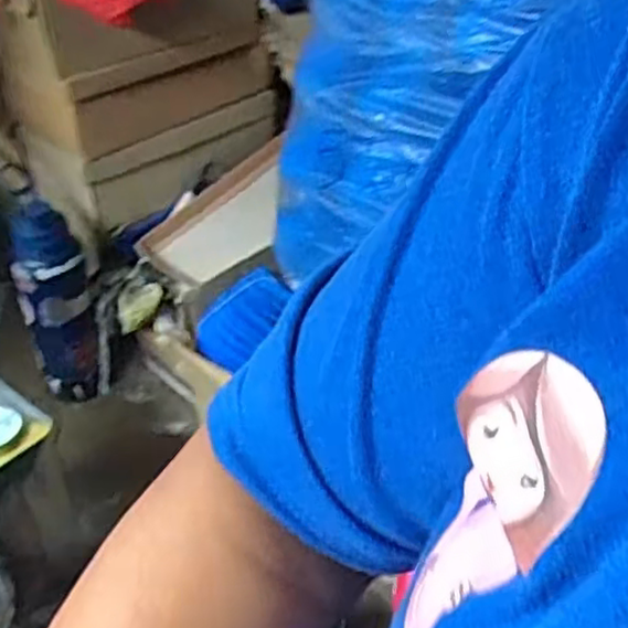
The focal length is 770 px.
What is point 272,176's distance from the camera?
122.0 cm

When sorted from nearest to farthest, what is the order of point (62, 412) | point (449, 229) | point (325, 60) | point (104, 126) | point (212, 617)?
point (449, 229)
point (212, 617)
point (325, 60)
point (104, 126)
point (62, 412)

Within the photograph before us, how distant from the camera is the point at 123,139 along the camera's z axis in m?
1.02

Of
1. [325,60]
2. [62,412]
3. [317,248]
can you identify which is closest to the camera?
[325,60]

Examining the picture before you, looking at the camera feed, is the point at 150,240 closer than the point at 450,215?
No

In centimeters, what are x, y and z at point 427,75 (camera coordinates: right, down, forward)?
(9.7, -20.2, 66.4)

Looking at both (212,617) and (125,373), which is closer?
(212,617)

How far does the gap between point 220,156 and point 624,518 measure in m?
1.03

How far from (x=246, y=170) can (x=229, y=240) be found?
0.537ft

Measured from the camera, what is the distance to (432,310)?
0.674 ft

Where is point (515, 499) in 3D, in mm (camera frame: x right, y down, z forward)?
(43, 40, 163)

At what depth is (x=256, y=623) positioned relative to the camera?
0.843ft

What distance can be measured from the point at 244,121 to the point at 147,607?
96.1cm

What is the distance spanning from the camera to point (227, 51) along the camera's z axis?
1.08 metres

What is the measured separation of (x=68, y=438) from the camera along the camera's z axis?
1.04 meters

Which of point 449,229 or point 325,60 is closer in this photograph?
point 449,229

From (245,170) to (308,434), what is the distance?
96.8 cm

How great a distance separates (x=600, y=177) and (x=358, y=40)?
60.0 centimetres

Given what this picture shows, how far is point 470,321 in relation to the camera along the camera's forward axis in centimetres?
19.3

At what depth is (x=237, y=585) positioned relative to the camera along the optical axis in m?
0.26

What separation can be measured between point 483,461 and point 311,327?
10.0 cm

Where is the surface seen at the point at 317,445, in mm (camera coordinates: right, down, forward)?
(1, 42, 245)

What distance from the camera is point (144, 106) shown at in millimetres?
1014
